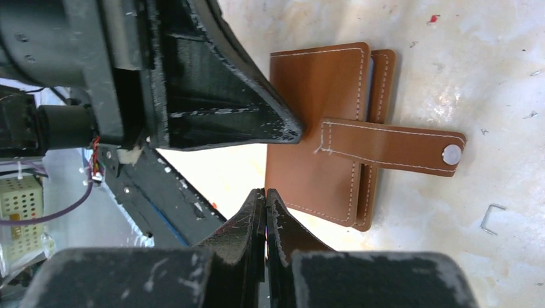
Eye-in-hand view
Prompt: Along the viewing direction, how far away is the spot at pixel (477, 117)?
Response: 129 millimetres

Prompt: in the picture how much farther away the spot at pixel (109, 209) is than the spot at pixel (413, 88)
Response: 283 millimetres

Prompt: Estimate the camera's range to the spot at pixel (115, 51).
Response: 107 millimetres

